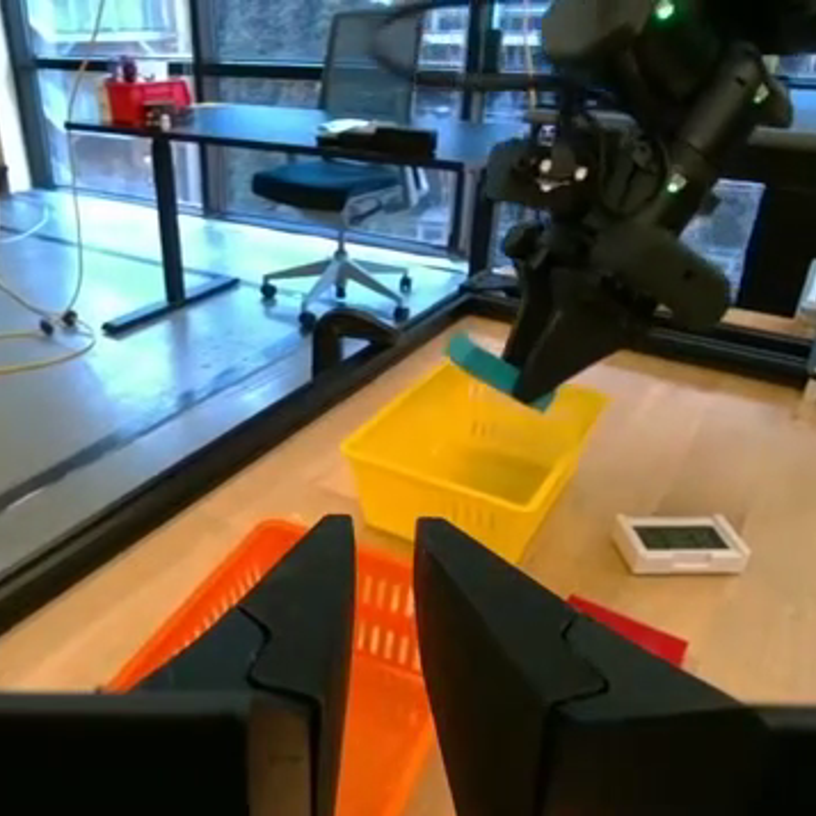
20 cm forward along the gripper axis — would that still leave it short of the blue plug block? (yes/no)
yes
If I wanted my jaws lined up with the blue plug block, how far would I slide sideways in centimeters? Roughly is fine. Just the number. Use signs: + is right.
8
